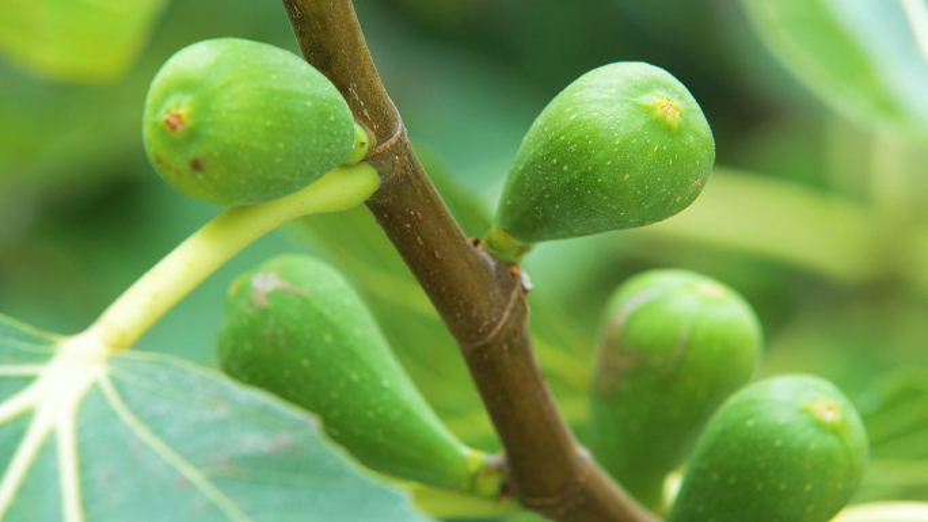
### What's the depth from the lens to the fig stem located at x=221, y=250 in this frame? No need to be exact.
Depth: 184 mm.

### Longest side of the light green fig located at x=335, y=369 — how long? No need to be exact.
Approximately 50 mm.

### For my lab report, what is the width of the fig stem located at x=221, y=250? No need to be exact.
Something like 6 mm.

